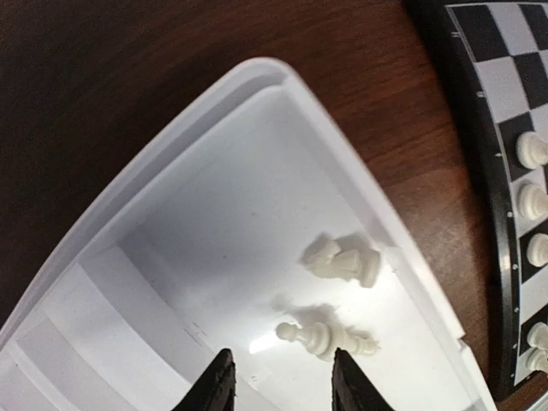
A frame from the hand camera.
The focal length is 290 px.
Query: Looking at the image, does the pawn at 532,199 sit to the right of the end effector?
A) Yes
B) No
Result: A
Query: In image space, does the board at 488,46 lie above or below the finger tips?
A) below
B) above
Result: B
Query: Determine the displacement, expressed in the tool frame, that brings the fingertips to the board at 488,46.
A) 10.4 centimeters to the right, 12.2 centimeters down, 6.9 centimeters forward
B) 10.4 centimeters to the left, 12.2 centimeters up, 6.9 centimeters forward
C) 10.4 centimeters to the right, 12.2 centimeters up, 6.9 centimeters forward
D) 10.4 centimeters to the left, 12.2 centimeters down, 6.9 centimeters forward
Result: C
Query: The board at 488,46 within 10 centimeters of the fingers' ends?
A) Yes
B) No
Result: B
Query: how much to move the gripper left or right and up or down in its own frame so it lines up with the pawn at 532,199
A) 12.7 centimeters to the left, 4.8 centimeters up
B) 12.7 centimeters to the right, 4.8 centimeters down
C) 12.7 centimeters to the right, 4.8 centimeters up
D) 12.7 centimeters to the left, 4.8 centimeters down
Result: C
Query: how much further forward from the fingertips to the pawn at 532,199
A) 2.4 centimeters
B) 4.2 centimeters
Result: B
